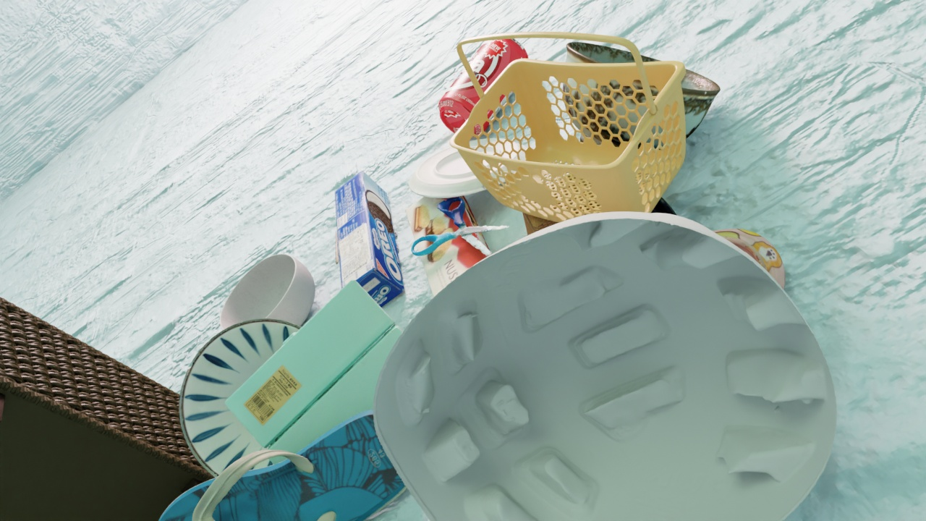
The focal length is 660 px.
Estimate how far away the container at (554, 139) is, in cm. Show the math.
Opposite edges: (454, 133), (686, 133)
True size ~ 20.1 cm
Apparent size = 686 - 454 = 232 px
Distance from the camera = focal length * true size / apparent size = 660 * 20.1 / 232 = 57.2 cm
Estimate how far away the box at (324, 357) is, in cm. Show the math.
Opposite edges: (254, 439), (389, 316)
True size ~ 18.7 cm
Apparent size = sqrt((389 - 254)**2 + (439 - 316)**2) = 183 px
Distance from the camera = focal length * true size / apparent size = 660 * 18.7 / 183 = 67.4 cm
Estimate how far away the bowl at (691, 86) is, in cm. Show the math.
Opposite edges: (569, 42), (700, 124)
True size ~ 16.0 cm
Apparent size = sqrt((700 - 569)**2 + (124 - 42)**2) = 155 px
Distance from the camera = focal length * true size / apparent size = 660 * 16.0 / 155 = 68.1 cm
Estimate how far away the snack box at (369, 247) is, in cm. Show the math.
Opposite edges: (358, 173), (382, 306)
True size ~ 17.8 cm
Apparent size = sqrt((382 - 358)**2 + (306 - 173)**2) = 135 px
Distance from the camera = focal length * true size / apparent size = 660 * 17.8 / 135 = 87.0 cm
